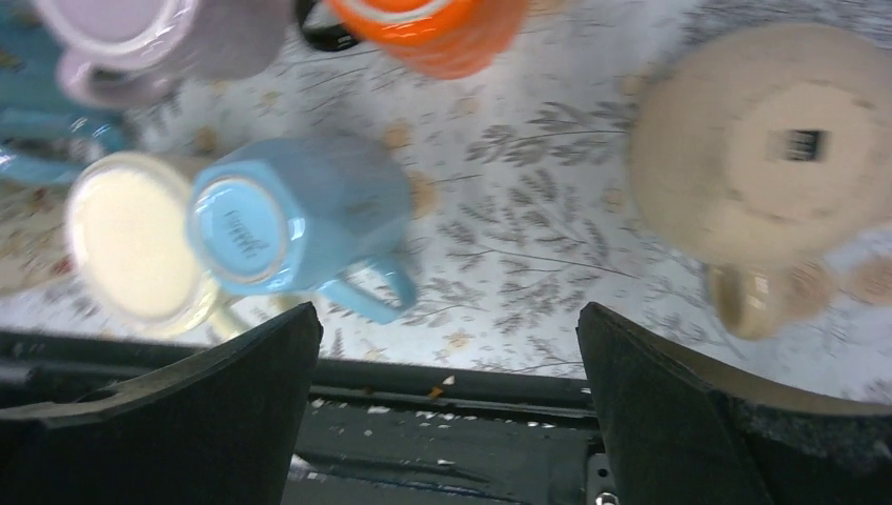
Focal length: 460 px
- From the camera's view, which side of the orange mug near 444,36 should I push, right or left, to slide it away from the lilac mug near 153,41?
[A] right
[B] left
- B
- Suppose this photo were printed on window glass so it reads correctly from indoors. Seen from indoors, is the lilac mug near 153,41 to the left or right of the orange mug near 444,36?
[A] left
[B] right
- A
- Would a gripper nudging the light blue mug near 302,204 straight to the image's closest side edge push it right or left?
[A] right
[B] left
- B
